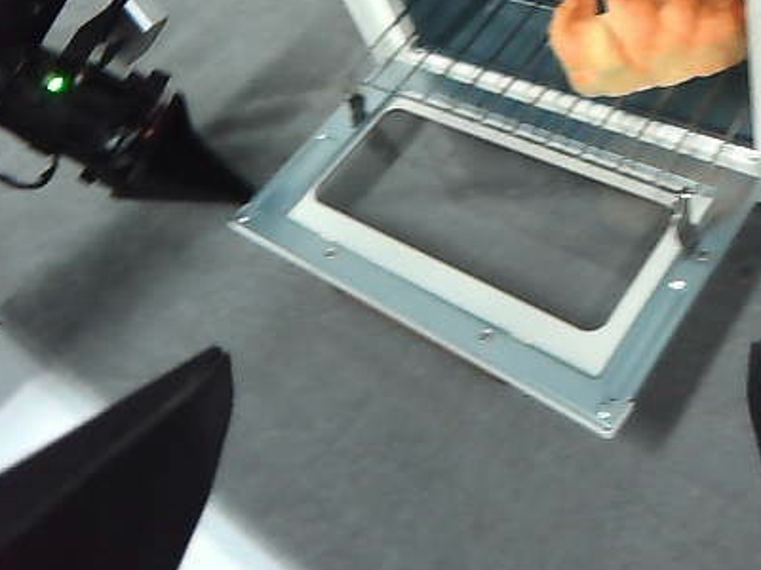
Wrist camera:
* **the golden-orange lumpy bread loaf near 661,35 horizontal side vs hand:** right
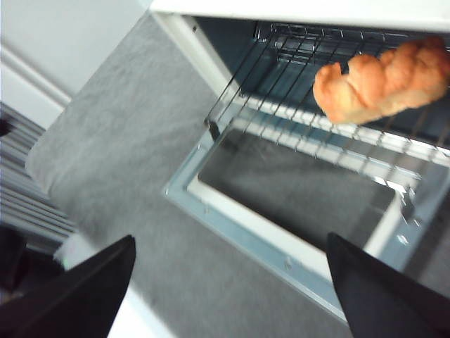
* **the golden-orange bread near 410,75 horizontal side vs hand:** right
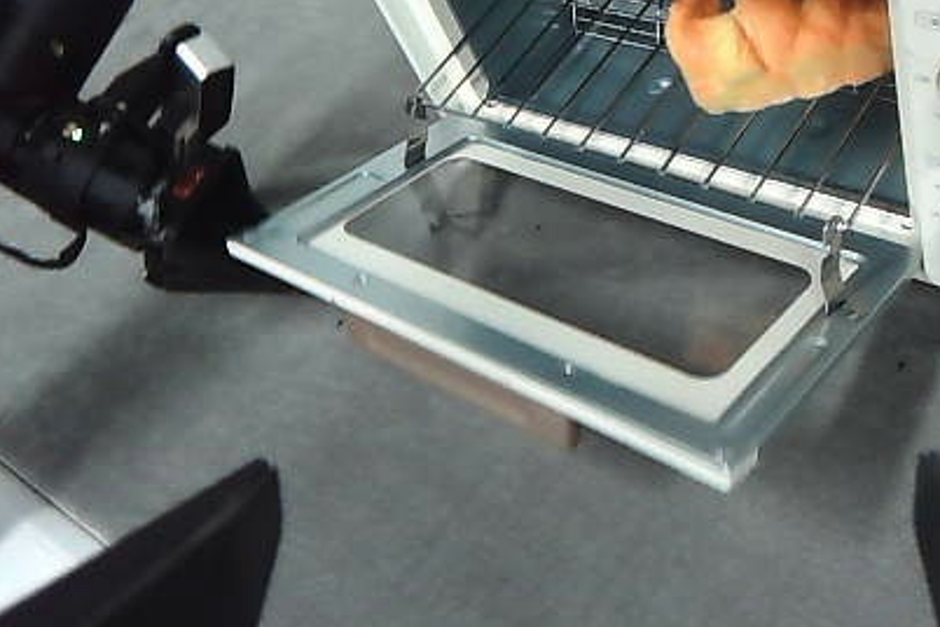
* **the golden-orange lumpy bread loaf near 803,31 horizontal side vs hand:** right
